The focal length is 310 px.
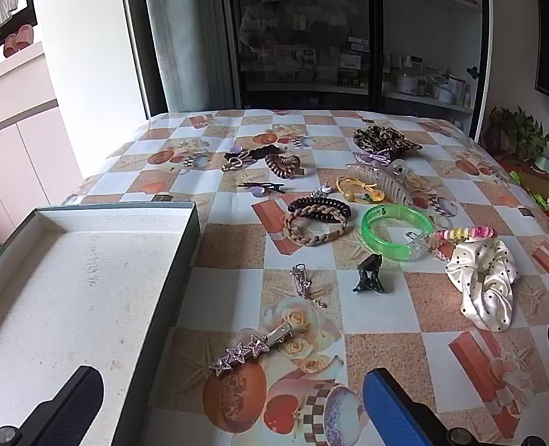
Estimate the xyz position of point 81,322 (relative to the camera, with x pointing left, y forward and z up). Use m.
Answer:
(0.157, 0.208, -0.077)

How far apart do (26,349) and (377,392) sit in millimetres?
260

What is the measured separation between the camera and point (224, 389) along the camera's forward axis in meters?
0.179

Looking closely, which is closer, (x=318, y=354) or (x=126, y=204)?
(x=318, y=354)

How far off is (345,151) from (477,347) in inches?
14.09

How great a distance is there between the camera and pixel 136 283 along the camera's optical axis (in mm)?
248

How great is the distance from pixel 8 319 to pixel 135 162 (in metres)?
0.325

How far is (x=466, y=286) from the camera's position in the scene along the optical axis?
0.218 meters

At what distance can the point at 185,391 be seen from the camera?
0.177 m

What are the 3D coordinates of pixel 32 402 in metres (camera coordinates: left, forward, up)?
(0.174, 0.145, -0.124)

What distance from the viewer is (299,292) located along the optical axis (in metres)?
0.246

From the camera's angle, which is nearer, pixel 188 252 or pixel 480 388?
pixel 480 388

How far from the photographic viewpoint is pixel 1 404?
0.136 metres

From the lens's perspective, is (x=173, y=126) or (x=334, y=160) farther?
(x=173, y=126)

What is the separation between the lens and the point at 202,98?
70.7 centimetres

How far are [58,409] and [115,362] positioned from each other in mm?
143

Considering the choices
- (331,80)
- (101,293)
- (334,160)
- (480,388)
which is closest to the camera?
(480,388)

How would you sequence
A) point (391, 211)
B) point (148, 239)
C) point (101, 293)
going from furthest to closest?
point (391, 211) → point (148, 239) → point (101, 293)

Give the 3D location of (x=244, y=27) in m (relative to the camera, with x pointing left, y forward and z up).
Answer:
(0.075, 0.926, 0.686)

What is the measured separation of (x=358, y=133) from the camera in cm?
42.9

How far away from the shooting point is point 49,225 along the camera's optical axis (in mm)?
308

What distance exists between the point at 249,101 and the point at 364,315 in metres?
0.985

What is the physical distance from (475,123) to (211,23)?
3.375 ft
